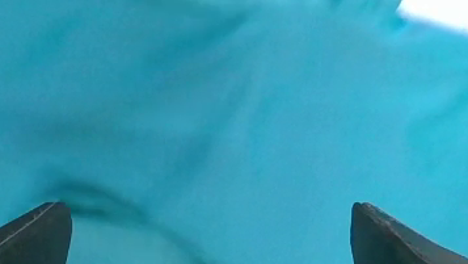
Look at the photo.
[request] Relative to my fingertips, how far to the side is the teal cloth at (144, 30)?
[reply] 28 mm left, more or less.
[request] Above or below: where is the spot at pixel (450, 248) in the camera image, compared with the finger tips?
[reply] In the camera image, the spot at pixel (450, 248) is below the finger tips.
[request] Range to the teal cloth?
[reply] Estimated at 205 mm.
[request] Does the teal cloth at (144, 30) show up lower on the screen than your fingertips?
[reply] No.
